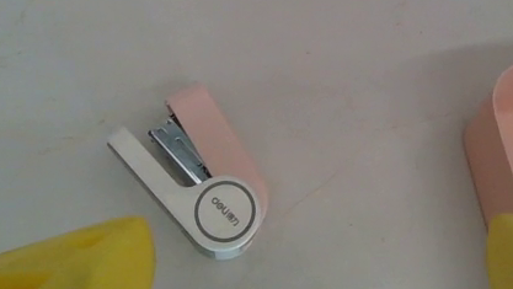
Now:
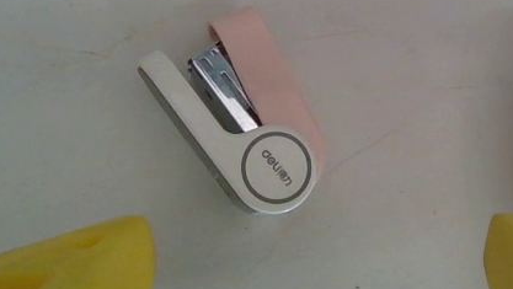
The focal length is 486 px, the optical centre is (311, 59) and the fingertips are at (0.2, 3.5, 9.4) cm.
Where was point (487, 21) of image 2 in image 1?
[414, 66]
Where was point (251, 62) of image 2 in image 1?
[199, 125]
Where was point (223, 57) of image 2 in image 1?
[177, 125]
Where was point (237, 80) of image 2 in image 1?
[189, 143]
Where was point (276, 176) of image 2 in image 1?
[224, 218]
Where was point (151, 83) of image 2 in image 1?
[117, 154]
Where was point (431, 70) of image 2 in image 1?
[366, 115]
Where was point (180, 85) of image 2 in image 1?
[139, 152]
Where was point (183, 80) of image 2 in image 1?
[143, 148]
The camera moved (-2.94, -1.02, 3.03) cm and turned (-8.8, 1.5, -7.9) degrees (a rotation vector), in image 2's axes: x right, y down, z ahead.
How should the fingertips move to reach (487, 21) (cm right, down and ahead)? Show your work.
Match in image 1: (414, 66)
Lens distortion: small
With the camera's turn undone = (414, 66) rotated by (8.8, -1.5, 7.9) degrees = (405, 5)
Shift in x = 405 - 487 = -82 px
Pixels from centre = 405 - 311 = 94 px
Depth = (focal length × move right - pixels from centre × move ahead) / shift = (486 × (-2.94) - 94 × 3.03) / (-82) = (-1428.84 - 284.82) / (-82) = -1713.66 / (-82) = 20.9 cm
Right of the camera = (x - centre x) × depth / focal length = (487 - 311) × 20.9 / 486 = 7.6 cm
Down from the camera = (y - centre y) × depth / focal length = (21 - 59) × 20.9 / 486 = -1.6 cm
Offset = (right, down, depth) - fingertips = (7.6, -1.6, 20.9) - (0.2, 3.5, 9.4) = (7.4, -5.1, 11.5) cm
Is that point where the fingertips would close? no
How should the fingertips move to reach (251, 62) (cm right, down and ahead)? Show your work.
Match in image 1: (199, 125)
Lens distortion: small
With the camera's turn undone = (199, 125) rotated by (8.8, -1.5, 7.9) degrees = (183, 34)
Shift in x = 183 - 251 = -68 px
Pixels from centre = 183 - 311 = -128 px
Depth = (focal length × move right - pixels from centre × move ahead) / shift = (486 × (-2.94) - (-128) × 3.03) / (-68) = (-1428.84 - (-387.84)) / (-68) = -1041 / (-68) = 15.3 cm
Right of the camera = (x - centre x) × depth / focal length = (251 - 311) × 15.3 / 486 = -1.9 cm
Down from the camera = (y - centre y) × depth / focal length = (62 - 59) × 15.3 / 486 = 0.1 cm
Offset = (right, down, depth) - fingertips = (-1.9, 0.1, 15.3) - (0.2, 3.5, 9.4) = (-2.1, -3.4, 5.9) cm
Is that point where the fingertips would close? no
